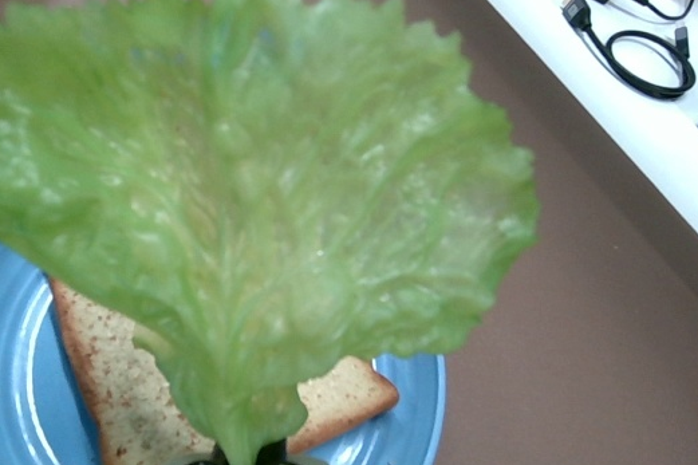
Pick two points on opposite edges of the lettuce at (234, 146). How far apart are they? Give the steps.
Actual size: about 13.1 cm
Endpoints: (88, 3), (443, 351)
Size in the image = sqrt((443 - 88)^2 + (351 - 3)^2) = 497 px
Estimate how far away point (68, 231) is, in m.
0.12
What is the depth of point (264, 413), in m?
0.15
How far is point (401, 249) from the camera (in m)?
0.13
